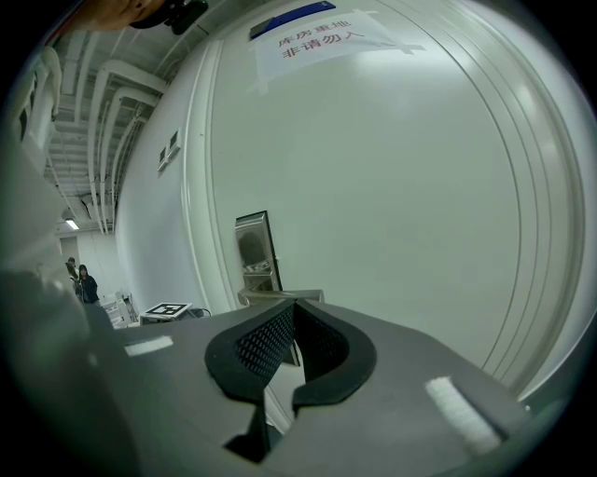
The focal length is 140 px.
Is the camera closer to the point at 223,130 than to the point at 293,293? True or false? false
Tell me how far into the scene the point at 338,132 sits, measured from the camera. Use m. ~0.168 meters
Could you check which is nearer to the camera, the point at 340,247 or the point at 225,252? the point at 340,247
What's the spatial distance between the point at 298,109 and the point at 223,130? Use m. ~0.176 meters
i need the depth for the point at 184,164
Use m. ~0.276 meters
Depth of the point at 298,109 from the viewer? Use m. ~0.184 meters
